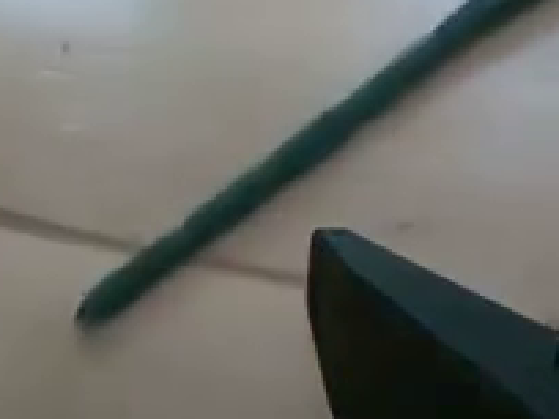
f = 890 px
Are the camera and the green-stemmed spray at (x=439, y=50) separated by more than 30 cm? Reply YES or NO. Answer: NO.
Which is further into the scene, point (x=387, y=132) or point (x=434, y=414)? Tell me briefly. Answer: I think point (x=387, y=132).
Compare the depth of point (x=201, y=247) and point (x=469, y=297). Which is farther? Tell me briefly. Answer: Point (x=201, y=247), it's more distant.
